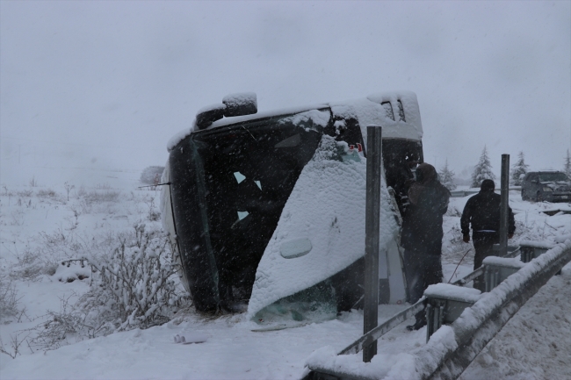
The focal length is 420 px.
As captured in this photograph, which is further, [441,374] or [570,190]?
[570,190]

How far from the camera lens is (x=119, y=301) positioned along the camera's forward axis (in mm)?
5070

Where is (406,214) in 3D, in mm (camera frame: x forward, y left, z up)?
(4582, -1330, -271)

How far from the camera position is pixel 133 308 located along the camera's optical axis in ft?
16.5

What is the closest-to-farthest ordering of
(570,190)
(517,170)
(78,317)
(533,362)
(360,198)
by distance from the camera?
(533,362) < (360,198) < (78,317) < (570,190) < (517,170)

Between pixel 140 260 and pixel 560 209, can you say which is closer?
pixel 140 260

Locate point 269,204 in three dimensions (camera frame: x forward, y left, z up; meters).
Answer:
(4.83, 0.19, -0.16)

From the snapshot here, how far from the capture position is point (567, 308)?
2232 millimetres

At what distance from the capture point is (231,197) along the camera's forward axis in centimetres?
488

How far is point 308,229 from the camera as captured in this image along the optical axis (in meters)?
4.18

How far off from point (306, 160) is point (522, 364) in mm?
3114

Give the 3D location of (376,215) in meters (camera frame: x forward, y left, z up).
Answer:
(2.32, -0.51, -0.14)

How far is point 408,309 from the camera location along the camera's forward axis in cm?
201

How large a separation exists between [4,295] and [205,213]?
13.0 ft

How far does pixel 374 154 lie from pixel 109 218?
1223 centimetres

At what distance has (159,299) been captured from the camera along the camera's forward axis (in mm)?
5426

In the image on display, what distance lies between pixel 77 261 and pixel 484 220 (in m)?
7.39

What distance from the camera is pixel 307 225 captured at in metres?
4.20

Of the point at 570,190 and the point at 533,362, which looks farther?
the point at 570,190

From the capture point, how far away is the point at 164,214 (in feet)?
17.8

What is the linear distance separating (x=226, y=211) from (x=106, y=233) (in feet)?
22.1

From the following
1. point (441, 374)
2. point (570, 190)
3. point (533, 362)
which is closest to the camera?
point (441, 374)

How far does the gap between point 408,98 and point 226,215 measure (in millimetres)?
2472
